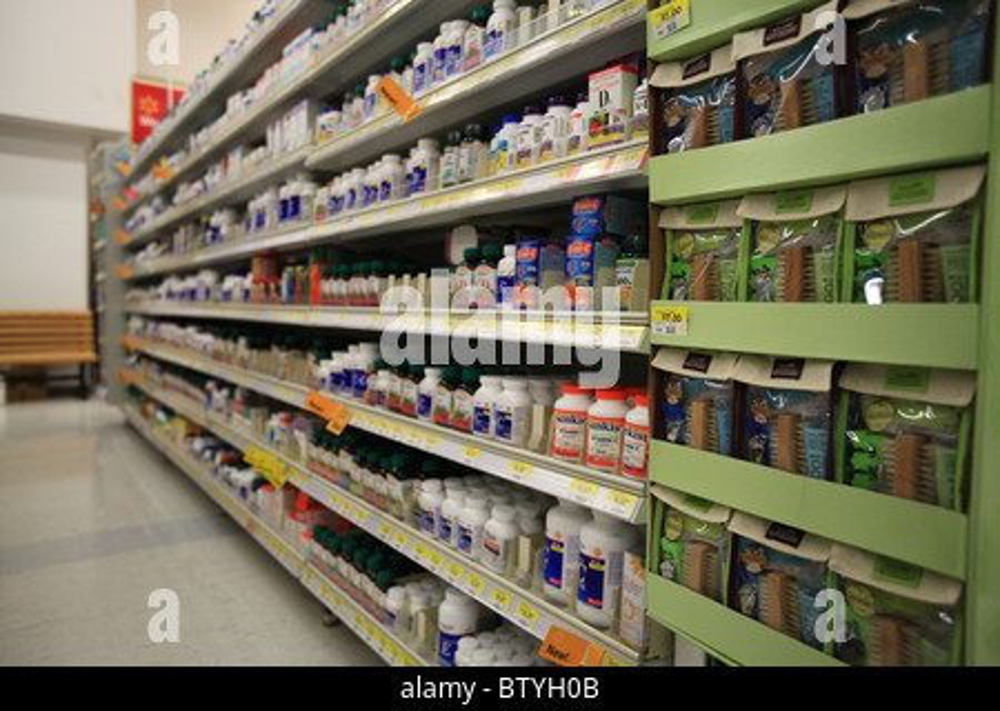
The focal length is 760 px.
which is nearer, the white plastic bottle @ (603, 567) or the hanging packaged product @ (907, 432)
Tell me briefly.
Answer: Going with the hanging packaged product.
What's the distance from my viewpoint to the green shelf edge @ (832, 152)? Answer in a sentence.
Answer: It's about 0.807 m away.
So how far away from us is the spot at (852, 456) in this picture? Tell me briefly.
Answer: About 0.835 m.
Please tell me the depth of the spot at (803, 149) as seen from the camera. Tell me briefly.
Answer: Looks like 0.831 m.
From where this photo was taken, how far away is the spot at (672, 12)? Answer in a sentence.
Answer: It's about 0.971 m away.
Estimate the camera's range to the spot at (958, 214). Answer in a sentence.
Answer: It's about 0.746 m away.
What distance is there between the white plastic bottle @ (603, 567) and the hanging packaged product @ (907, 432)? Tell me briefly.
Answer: Best guess: 0.484 m.
